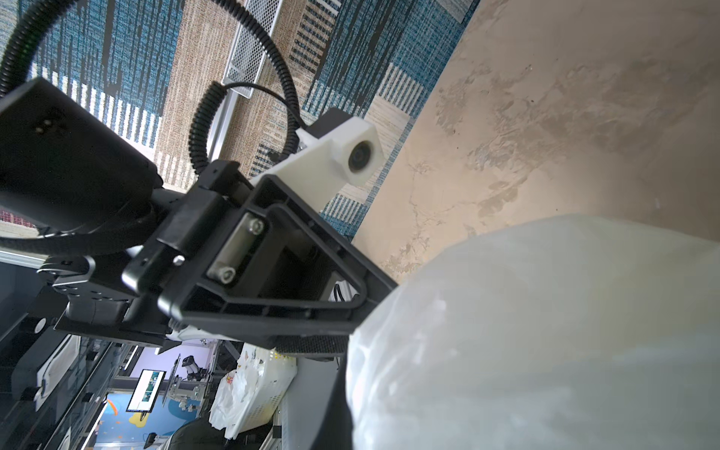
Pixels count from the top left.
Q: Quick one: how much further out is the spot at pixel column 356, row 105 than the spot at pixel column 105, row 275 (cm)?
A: 44.2 cm.
